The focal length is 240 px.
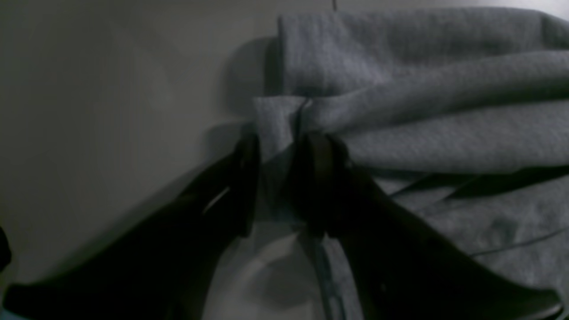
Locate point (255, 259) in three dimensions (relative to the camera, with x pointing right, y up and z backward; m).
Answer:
(-0.017, -0.050, -0.124)

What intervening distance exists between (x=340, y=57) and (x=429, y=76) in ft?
0.148

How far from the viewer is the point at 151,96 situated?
0.116 m

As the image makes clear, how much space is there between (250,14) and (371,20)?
58mm

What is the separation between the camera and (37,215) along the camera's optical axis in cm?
11.4

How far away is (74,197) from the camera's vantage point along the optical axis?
4.53 inches

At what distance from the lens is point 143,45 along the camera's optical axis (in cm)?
11.4

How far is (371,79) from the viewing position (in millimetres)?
115

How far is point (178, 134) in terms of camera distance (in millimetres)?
117

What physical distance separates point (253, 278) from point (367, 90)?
10.9cm

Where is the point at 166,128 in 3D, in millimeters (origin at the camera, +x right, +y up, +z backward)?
(-59, 16, -117)

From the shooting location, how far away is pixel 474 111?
0.122 m

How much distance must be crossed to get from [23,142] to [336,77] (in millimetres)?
151

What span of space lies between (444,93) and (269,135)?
0.086 meters

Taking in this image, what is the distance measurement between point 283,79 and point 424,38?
0.240ft

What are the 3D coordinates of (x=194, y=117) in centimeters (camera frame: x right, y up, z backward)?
(-4.6, 2.2, -11.8)

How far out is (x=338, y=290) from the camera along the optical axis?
0.396 feet

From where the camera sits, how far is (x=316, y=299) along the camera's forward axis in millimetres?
127
